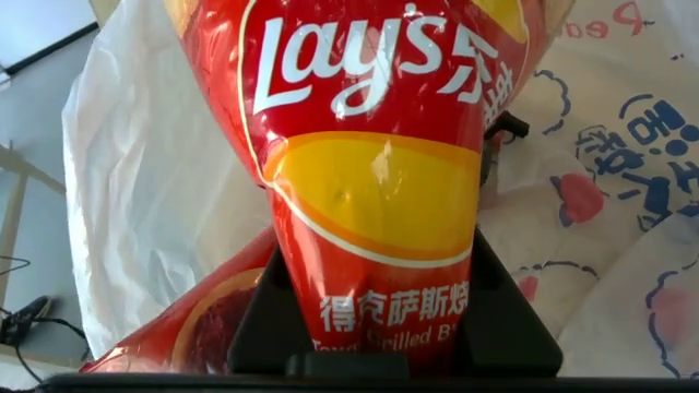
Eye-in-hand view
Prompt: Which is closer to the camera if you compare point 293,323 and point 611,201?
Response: When point 293,323 and point 611,201 are compared by distance to the camera, the closer is point 293,323.

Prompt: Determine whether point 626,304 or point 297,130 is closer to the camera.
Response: Out of point 626,304 and point 297,130, closest to the camera is point 297,130.

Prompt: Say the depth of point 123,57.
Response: Point 123,57 has a depth from the camera of 15.5 cm.

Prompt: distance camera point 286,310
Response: From the look of it, point 286,310 is 7.6 cm from the camera.

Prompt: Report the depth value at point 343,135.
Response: The camera sees point 343,135 at a depth of 6.4 cm.

